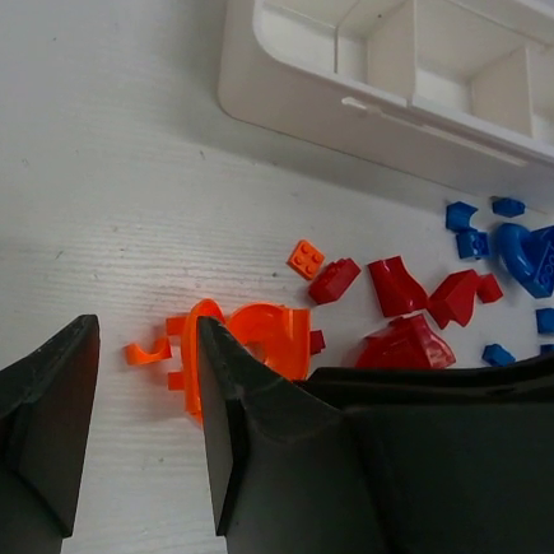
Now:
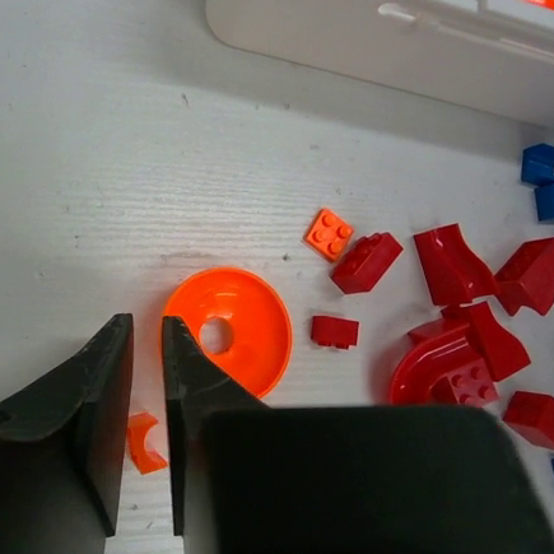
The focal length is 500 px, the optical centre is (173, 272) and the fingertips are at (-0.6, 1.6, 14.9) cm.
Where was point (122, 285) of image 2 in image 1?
[155, 289]
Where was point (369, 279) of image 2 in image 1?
[336, 293]
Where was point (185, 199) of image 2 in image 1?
[201, 226]
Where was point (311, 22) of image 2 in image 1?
[294, 105]
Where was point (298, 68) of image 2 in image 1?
[285, 137]
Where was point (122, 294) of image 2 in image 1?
[154, 296]
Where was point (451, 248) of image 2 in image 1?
[396, 273]
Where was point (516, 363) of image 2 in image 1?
[445, 361]
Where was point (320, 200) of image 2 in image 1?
[299, 233]
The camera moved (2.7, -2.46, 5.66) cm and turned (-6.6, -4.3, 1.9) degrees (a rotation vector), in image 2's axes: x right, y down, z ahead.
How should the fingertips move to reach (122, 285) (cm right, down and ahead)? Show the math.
Match in image 1: (155, 289)
Lens distortion: small
Without the rotation = (155, 289) rotated by (6.6, 4.3, -1.9) degrees = (192, 231)
Shift in x = 192 - 122 = 70 px
Pixels from centre = 192 - 173 = 19 px
Depth = (focal length × move right - pixels from centre × move ahead) / shift = (500 × 2.7 - 19 × 5.66) / 70 = (1350 - 107.54) / 70 = 1242.46 / 70 = 17.7 cm
Right of the camera = (x - centre x) × depth / focal length = (122 - 173) × 17.7 / 500 = -1.8 cm
Down from the camera = (y - centre y) × depth / focal length = (285 - 272) × 17.7 / 500 = 0.5 cm
From the fingertips = (right, down, depth) - fingertips = (-1.8, 0.5, 17.7) - (-0.6, 1.6, 14.9) = (-1.2, -1.1, 2.8) cm
Would closing now pinch that exact spot? no
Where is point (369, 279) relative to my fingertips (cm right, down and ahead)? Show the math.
Match in image 1: (336, 293)
Lens distortion: small
Without the rotation = (336, 293) rotated by (6.6, 4.3, -1.9) degrees = (379, 229)
Shift in y = 229 - 279 = -50 px
Pixels from centre = 229 - 272 = -43 px
Depth = (focal length × move down - pixels from centre × move ahead) / shift = (500 × (-2.46) - (-43) × 5.66) / (-50) = (-1230 - (-243.38)) / (-50) = -986.62 / (-50) = 19.7 cm
Right of the camera = (x - centre x) × depth / focal length = (369 - 173) × 19.7 / 500 = 7.7 cm
Down from the camera = (y - centre y) × depth / focal length = (279 - 272) × 19.7 / 500 = 0.3 cm
From the fingertips = (right, down, depth) - fingertips = (7.7, 0.3, 19.7) - (-0.6, 1.6, 14.9) = (8.3, -1.3, 4.8) cm
Would closing now pinch that exact spot? no
